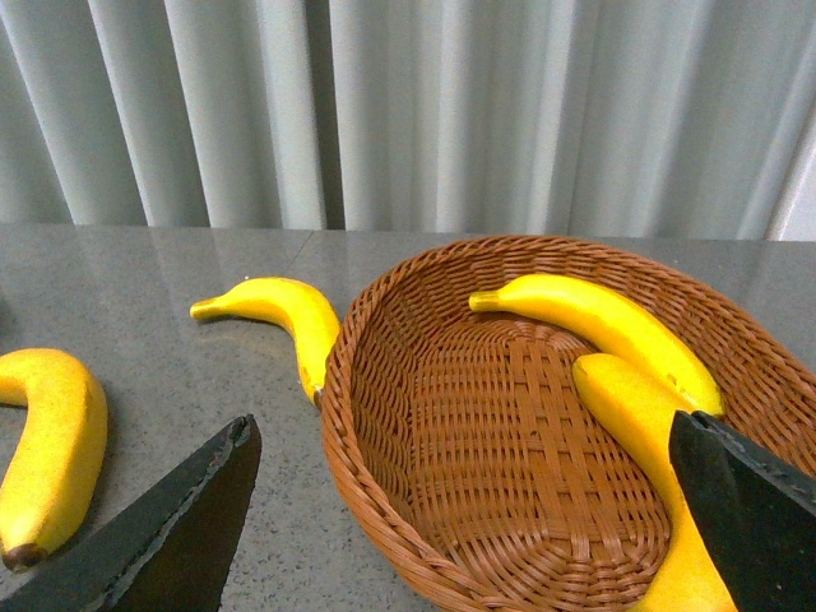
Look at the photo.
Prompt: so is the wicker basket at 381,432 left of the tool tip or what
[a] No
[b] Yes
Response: b

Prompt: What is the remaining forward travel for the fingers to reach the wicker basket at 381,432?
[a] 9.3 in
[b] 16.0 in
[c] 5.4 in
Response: c

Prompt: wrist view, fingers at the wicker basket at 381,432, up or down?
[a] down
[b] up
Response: a

